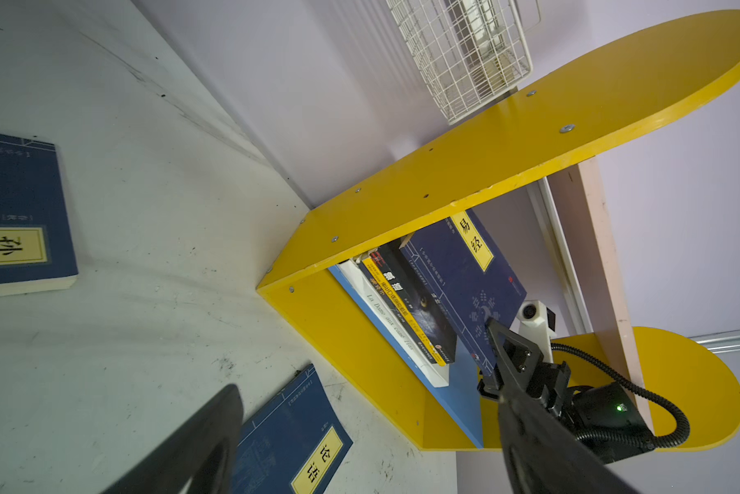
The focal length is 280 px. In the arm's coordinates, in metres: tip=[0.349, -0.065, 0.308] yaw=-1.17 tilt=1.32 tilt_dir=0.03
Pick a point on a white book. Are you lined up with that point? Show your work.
White book: pixel (437, 373)
Where the gripper would land if it went straight down: (75, 449)
Offset right in the picture ~ 0.348 m
Offset up in the picture ~ 0.101 m
Picture right, in the arm's axes = (cos(yaw), sin(yaw)) = (cos(-1.17), sin(-1.17)) = (0.390, -0.921)
Picture up, in the arm's axes = (-sin(yaw), cos(yaw)) = (0.921, 0.390)
Move = offset right * picture right + offset up * picture up = 0.348 * (0.390, -0.921) + 0.101 * (0.921, 0.390) = (0.229, -0.281) m
Goal = tip + move = (0.349, -0.065) + (0.229, -0.281) = (0.578, -0.346) m
Distance to move = sqrt(0.229**2 + (-0.281)**2) = 0.362 m
Lined up (within 0.02 m)? 0.362 >= 0.02, so no
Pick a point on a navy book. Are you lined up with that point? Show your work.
Navy book: pixel (294, 441)
Where the gripper would land if it went straight down: (75, 449)
Offset right in the picture ~ 0.216 m
Offset up in the picture ~ 0.018 m
Picture right, in the arm's axes = (cos(yaw), sin(yaw)) = (cos(-1.17), sin(-1.17)) = (0.390, -0.921)
Picture up, in the arm's axes = (-sin(yaw), cos(yaw)) = (0.921, 0.390)
Move = offset right * picture right + offset up * picture up = 0.216 * (0.390, -0.921) + 0.018 * (0.921, 0.390) = (0.101, -0.192) m
Goal = tip + move = (0.349, -0.065) + (0.101, -0.192) = (0.450, -0.257) m
Distance to move = sqrt(0.101**2 + (-0.192)**2) = 0.217 m
Lined up (within 0.02 m)? 0.217 >= 0.02, so no
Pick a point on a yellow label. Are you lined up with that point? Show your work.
Yellow label: pixel (313, 477)
Where the gripper would land if it went straight down: (75, 449)
Offset right in the picture ~ 0.251 m
Offset up in the picture ~ -0.017 m
Picture right, in the arm's axes = (cos(yaw), sin(yaw)) = (cos(-1.17), sin(-1.17)) = (0.390, -0.921)
Picture up, in the arm's axes = (-sin(yaw), cos(yaw)) = (0.921, 0.390)
Move = offset right * picture right + offset up * picture up = 0.251 * (0.390, -0.921) + (-0.017) * (0.921, 0.390) = (0.082, -0.238) m
Goal = tip + move = (0.349, -0.065) + (0.082, -0.238) = (0.431, -0.303) m
Distance to move = sqrt(0.082**2 + (-0.238)**2) = 0.252 m
Lined up (within 0.02 m)? 0.252 >= 0.02, so no
